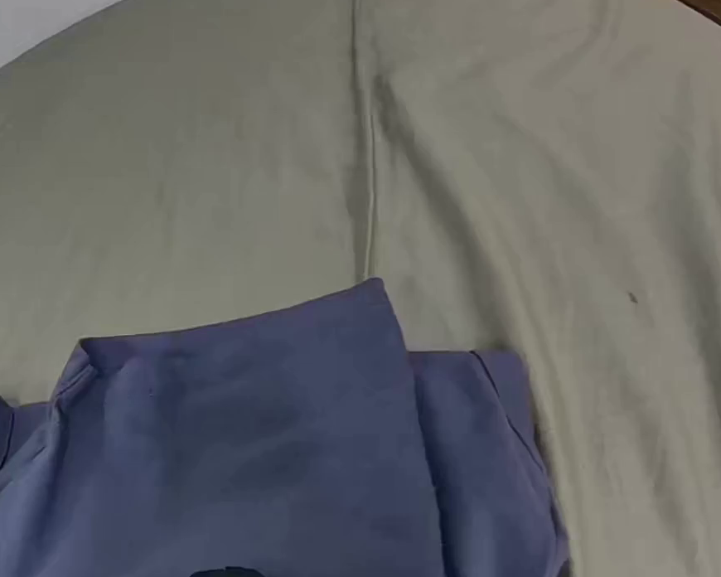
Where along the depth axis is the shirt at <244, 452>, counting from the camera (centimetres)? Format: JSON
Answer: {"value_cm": 16.0}
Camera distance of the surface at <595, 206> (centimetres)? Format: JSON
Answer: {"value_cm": 23.4}
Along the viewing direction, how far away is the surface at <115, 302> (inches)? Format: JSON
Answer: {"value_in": 9.4}
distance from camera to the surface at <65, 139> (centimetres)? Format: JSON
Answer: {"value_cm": 39.8}
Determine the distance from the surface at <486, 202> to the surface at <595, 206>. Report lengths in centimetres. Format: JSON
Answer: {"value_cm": 6.0}
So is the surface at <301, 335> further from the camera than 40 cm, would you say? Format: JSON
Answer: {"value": false}
